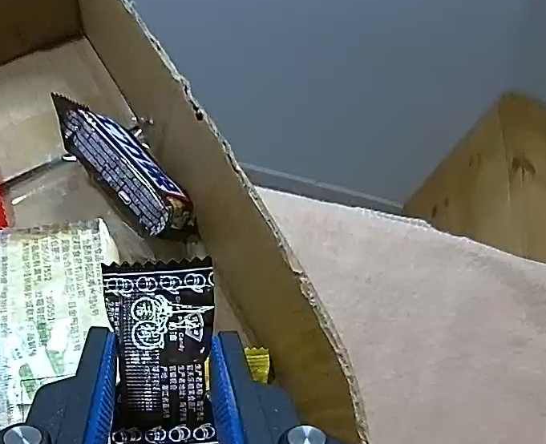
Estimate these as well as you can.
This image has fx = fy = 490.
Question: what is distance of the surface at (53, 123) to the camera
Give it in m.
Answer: approximately 0.217 m

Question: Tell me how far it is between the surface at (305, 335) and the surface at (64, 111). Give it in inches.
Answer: approximately 5.2 in

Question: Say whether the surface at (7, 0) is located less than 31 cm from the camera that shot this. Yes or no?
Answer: yes

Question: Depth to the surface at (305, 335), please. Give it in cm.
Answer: approximately 15.8 cm

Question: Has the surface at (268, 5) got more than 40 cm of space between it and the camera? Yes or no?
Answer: yes

